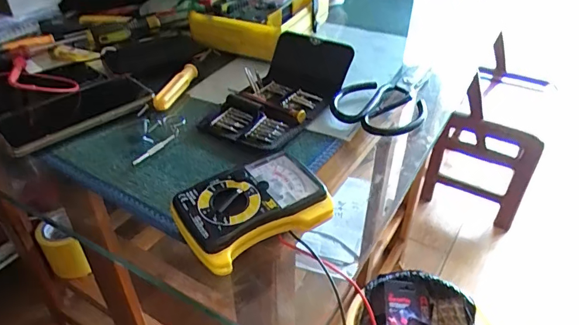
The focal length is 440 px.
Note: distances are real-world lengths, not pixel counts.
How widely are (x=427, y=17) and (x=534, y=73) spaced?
1.484 feet

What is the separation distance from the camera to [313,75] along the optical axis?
53.5 cm

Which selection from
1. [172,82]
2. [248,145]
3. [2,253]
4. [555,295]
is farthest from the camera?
[555,295]

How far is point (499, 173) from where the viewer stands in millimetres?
1604

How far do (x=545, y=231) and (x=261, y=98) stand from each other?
1.11m

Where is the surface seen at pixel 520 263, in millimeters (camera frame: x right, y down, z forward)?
(628, 274, 1203)

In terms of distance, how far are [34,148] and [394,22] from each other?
0.81 meters

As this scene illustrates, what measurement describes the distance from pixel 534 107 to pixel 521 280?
589mm

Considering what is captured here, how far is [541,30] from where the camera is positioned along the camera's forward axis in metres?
1.32

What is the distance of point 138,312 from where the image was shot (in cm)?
73.0

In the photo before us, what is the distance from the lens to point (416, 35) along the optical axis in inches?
47.54

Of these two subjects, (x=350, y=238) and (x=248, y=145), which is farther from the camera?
(x=350, y=238)

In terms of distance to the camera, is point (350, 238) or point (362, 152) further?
point (350, 238)

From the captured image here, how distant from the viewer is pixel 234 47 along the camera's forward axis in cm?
60.1

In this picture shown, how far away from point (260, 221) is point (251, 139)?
141mm

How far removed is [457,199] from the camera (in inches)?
52.52

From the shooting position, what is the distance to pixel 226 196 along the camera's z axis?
346 mm

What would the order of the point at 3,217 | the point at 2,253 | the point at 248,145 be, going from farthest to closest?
the point at 2,253, the point at 3,217, the point at 248,145

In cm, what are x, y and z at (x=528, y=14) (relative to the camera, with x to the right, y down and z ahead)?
(69.9, -43.1, 129.3)

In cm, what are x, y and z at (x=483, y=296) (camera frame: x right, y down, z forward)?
(48.8, 33.8, 111.6)

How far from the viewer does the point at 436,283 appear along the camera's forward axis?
0.87m

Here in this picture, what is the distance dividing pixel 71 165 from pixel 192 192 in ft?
0.53

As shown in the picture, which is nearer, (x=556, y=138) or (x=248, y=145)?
(x=248, y=145)
